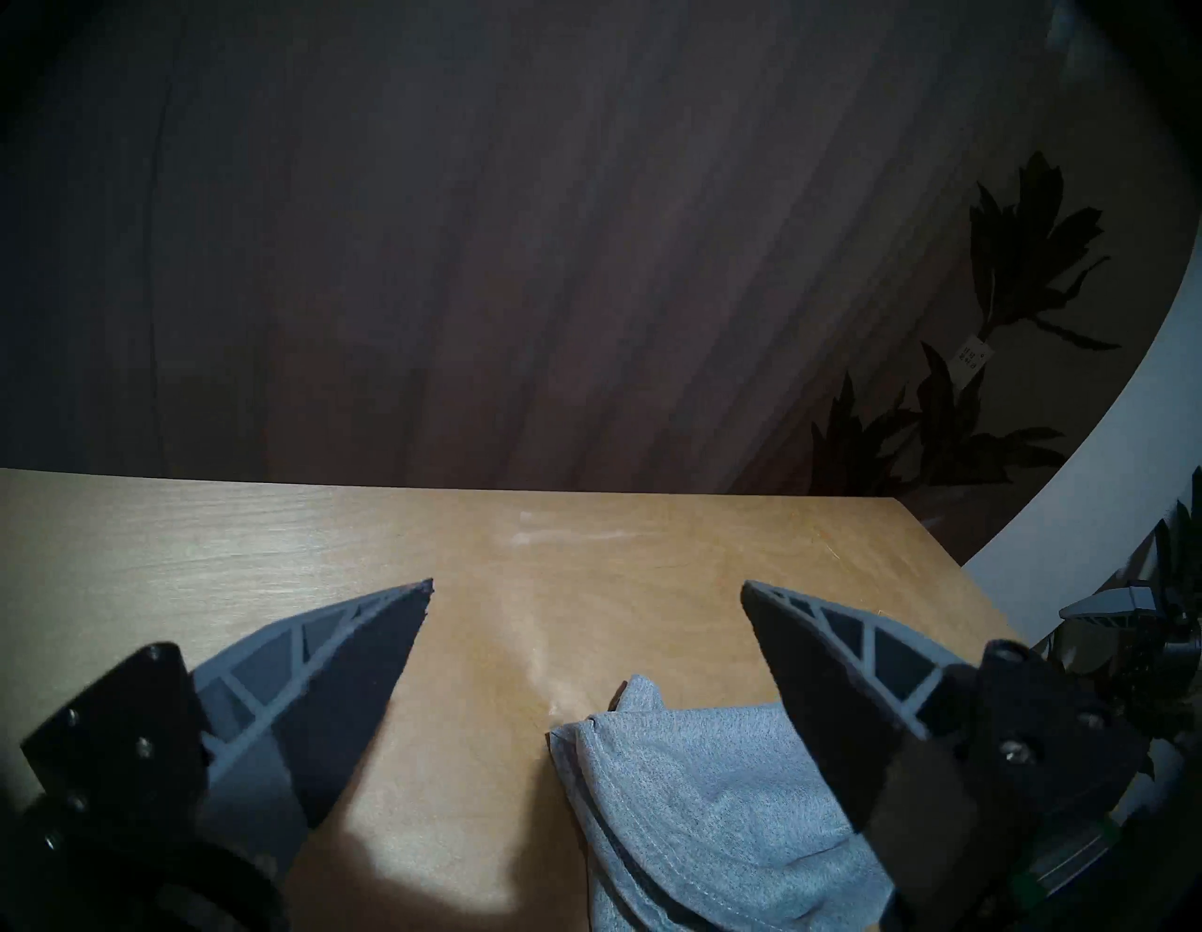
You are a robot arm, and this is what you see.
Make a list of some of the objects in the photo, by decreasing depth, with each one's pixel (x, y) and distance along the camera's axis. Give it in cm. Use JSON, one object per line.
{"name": "green leafy plant", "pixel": [849, 460], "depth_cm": 130.3}
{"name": "green leafy plant", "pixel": [953, 453], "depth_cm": 112.7}
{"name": "dark curtain", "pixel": [616, 245], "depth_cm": 80.2}
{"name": "gray folded cloth", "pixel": [725, 819], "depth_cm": 19.2}

